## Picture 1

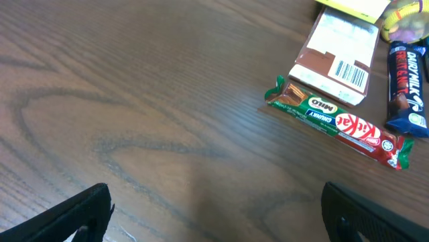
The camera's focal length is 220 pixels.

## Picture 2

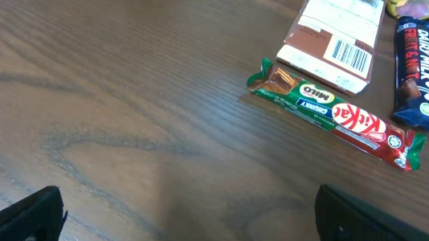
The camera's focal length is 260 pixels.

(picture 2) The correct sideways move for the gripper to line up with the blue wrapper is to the right.
